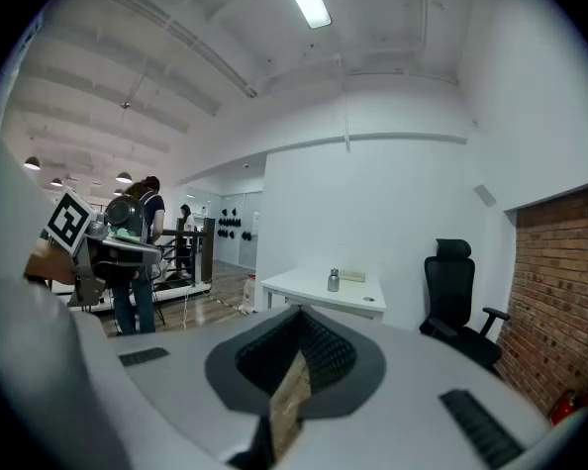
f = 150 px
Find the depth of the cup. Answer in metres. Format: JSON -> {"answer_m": 0.93}
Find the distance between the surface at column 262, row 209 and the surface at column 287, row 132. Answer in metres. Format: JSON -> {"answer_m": 1.06}
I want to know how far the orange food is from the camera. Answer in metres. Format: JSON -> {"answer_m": null}
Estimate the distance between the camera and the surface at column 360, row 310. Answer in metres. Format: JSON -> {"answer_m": 0.73}
